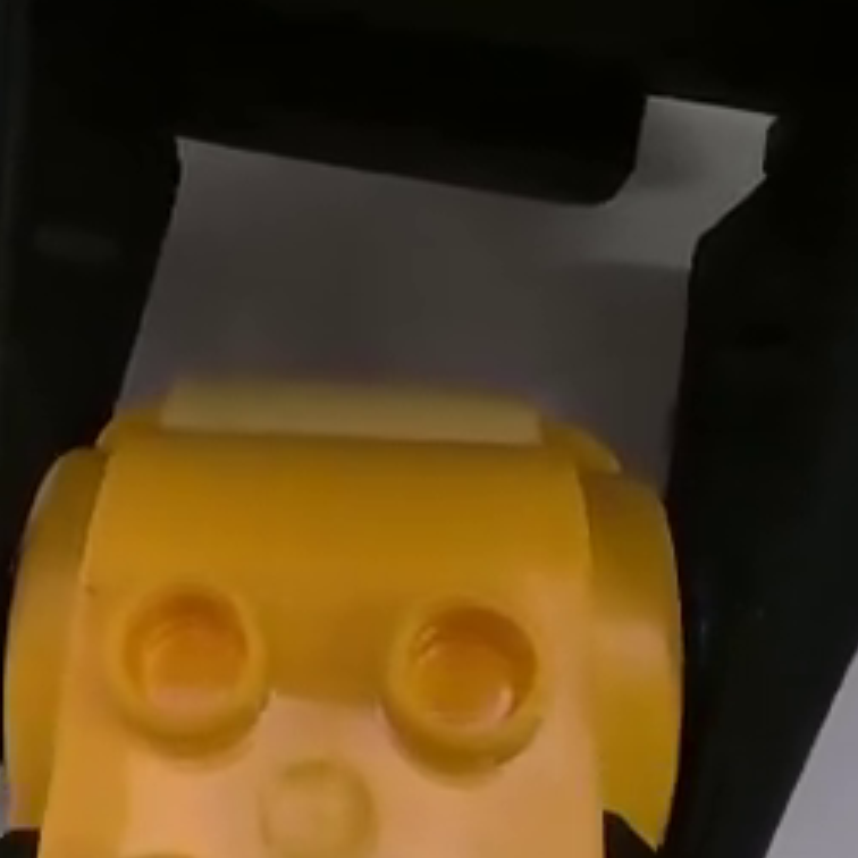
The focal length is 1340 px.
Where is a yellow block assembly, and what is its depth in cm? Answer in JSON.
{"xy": [348, 638], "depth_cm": 8.2}
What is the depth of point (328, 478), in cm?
8.9
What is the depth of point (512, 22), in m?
0.10
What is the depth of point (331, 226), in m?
0.17
